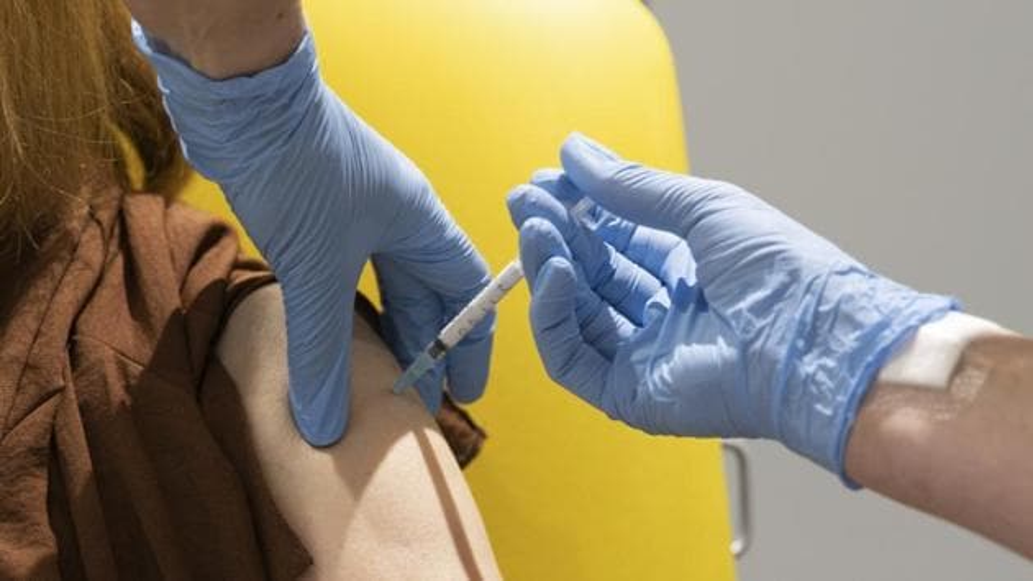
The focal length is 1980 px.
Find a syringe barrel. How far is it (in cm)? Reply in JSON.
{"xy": [481, 304], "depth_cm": 93.9}
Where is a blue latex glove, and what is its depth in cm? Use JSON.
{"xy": [702, 306], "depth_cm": 88.9}
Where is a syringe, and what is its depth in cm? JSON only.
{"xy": [473, 314], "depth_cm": 94.2}
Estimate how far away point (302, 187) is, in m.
0.912
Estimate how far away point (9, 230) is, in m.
0.966
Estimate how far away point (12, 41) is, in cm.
96.1
